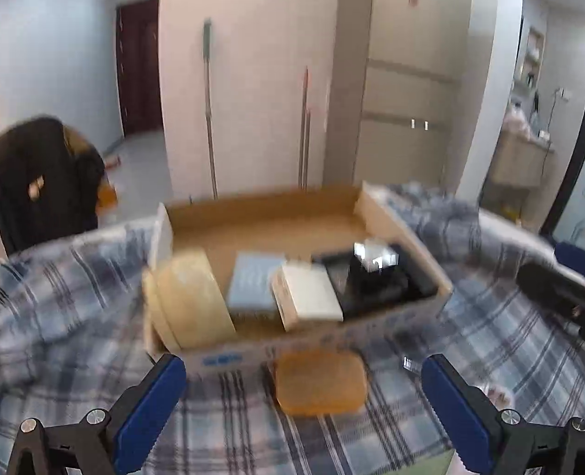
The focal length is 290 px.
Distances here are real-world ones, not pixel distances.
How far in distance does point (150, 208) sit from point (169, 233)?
177.2cm

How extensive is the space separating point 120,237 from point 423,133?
1.350 m

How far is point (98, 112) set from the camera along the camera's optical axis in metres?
2.632

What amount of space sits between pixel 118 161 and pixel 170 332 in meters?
3.244

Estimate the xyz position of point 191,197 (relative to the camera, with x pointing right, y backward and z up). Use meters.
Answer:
(-0.631, -1.688, 0.259)

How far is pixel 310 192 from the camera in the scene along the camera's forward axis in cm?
32.9

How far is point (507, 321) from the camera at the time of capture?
0.743 ft

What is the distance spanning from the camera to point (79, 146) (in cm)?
99.1

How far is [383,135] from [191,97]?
3.283 ft

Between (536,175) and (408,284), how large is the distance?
2.294m

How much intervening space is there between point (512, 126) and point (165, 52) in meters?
2.056

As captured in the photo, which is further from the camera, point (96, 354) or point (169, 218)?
point (169, 218)

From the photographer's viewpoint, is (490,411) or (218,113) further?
(218,113)

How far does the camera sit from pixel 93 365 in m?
0.172

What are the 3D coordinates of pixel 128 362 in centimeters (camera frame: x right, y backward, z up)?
(-13.2, -18.1, -9.4)

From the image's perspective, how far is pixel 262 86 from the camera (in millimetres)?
1389

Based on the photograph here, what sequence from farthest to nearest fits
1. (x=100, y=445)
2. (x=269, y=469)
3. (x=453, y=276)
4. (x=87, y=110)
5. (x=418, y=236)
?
(x=87, y=110)
(x=418, y=236)
(x=453, y=276)
(x=269, y=469)
(x=100, y=445)

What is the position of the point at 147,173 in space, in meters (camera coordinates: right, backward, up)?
(-1.325, -2.323, 0.617)

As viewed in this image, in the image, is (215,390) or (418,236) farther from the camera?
(418,236)

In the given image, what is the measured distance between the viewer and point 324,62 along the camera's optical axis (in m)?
1.369

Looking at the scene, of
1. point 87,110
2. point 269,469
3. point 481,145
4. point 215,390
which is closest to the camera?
point 269,469

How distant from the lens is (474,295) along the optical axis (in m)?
0.258

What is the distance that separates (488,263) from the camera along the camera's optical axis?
11.03 inches
